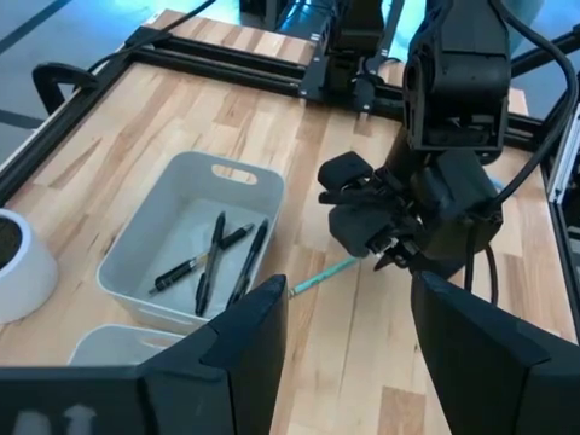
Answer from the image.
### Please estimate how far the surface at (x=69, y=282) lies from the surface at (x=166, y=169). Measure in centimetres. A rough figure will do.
~16 centimetres

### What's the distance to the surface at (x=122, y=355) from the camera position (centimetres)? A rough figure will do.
38 centimetres.

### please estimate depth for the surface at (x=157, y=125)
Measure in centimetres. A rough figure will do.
It's roughly 61 centimetres from the lens.

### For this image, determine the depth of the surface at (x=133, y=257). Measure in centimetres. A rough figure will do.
42 centimetres or so.

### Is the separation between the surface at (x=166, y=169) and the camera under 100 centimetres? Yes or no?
yes

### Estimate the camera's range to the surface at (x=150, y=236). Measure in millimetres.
Somewhere near 447 millimetres.

